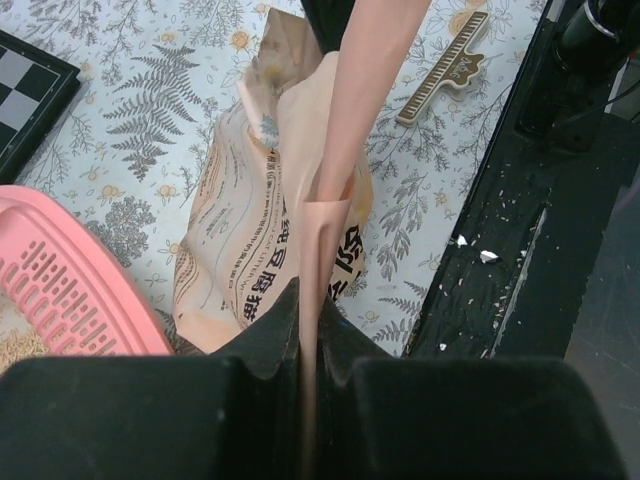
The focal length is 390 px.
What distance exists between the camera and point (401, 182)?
0.373 metres

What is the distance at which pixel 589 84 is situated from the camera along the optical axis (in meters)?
0.372

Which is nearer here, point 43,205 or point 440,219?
point 43,205

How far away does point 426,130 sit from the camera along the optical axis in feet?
1.255

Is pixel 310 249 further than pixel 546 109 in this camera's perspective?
No

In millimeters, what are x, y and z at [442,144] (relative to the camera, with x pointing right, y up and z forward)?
(126, 96, 378)

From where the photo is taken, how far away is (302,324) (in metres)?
0.100

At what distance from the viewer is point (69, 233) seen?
0.966ft

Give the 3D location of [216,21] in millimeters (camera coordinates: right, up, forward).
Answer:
(-105, 244, 426)

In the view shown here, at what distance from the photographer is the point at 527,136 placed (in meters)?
0.376

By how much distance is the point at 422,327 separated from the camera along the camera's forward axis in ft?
1.134

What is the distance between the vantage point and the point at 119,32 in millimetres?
432

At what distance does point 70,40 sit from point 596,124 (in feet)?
1.825

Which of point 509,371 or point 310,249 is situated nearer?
point 509,371

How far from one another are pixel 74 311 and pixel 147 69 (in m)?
0.277

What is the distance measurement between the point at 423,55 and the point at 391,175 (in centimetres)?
13.7

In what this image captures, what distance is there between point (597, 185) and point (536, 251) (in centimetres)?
8.8

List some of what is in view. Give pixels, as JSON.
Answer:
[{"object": "bag", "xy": [235, 229]}]
